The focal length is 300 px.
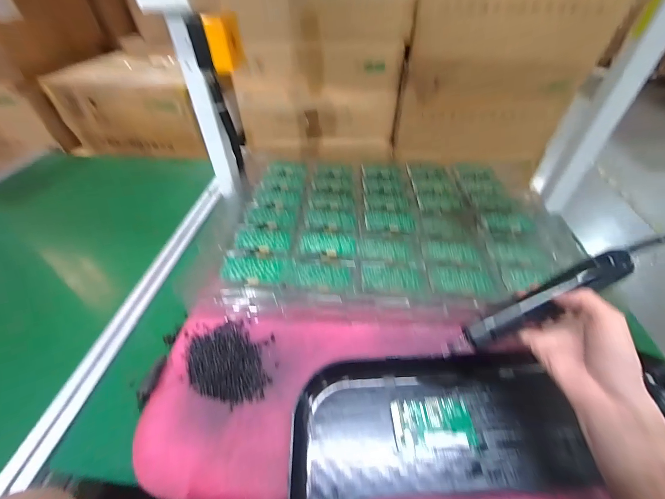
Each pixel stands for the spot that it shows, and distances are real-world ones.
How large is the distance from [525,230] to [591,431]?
1.254 feet

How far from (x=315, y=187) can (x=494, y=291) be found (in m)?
0.413

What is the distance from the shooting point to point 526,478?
322 mm

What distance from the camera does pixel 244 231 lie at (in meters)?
0.552

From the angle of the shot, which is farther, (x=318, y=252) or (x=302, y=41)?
(x=302, y=41)

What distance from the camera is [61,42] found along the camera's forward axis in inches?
44.79

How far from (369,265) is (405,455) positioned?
0.887ft

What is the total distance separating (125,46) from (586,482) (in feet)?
6.702

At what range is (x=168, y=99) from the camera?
981mm

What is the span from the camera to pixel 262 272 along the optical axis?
0.482m

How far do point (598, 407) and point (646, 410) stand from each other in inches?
1.17

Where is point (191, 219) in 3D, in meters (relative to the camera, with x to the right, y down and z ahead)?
(-0.320, -0.069, 0.670)

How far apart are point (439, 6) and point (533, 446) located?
101.1 cm

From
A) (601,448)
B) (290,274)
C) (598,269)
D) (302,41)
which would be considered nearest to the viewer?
(601,448)

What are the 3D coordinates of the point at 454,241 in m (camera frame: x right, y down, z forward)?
(0.231, -0.016, 0.562)

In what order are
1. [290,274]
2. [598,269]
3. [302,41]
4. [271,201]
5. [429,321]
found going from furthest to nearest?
1. [302,41]
2. [271,201]
3. [290,274]
4. [429,321]
5. [598,269]

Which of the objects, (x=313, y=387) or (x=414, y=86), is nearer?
(x=313, y=387)

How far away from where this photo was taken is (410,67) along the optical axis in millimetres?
914

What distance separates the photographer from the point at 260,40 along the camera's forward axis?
87.5cm

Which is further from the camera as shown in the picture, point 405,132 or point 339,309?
point 405,132

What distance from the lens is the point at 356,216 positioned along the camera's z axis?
598mm

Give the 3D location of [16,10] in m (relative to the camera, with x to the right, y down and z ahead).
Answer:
(-1.024, -0.776, 0.958)

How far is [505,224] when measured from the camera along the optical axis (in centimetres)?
56.1
